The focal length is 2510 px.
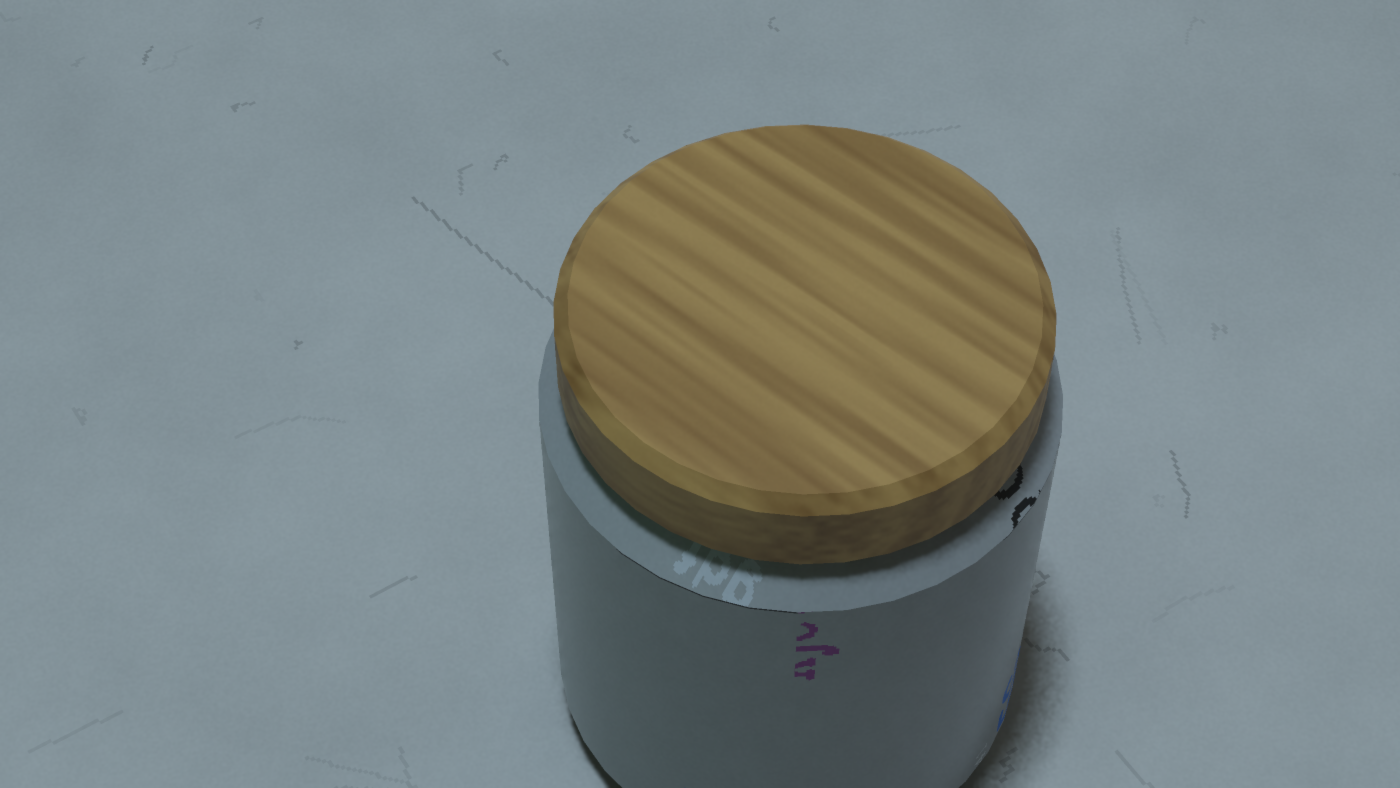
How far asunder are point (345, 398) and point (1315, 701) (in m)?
0.174

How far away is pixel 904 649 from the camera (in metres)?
0.343

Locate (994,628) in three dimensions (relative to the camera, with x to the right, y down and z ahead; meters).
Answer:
(0.042, 0.033, 0.357)

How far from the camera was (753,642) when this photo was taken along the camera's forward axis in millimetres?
337

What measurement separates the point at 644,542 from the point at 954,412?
45 mm

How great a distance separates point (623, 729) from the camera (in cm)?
37.6

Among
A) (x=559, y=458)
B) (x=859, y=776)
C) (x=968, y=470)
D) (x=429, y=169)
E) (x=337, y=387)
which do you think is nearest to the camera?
(x=968, y=470)

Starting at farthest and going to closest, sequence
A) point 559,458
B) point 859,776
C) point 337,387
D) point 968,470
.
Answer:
point 337,387 → point 859,776 → point 559,458 → point 968,470

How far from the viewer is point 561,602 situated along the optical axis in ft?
1.227

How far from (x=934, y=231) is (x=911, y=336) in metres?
0.019

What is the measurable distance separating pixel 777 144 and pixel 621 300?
36 mm

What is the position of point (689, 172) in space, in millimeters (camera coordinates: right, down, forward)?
(-1, -31, 350)

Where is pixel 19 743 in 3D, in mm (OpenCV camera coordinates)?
(-109, 56, 403)

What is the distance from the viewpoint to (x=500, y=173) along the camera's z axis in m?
0.478

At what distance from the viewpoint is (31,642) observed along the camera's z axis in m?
0.415

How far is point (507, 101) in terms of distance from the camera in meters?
0.489

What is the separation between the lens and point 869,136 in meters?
0.354

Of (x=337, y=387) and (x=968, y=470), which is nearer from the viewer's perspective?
(x=968, y=470)

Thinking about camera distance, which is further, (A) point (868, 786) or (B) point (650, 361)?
(A) point (868, 786)

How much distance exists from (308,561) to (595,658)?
0.077 m

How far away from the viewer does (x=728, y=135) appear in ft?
1.163

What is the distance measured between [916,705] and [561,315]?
0.077m
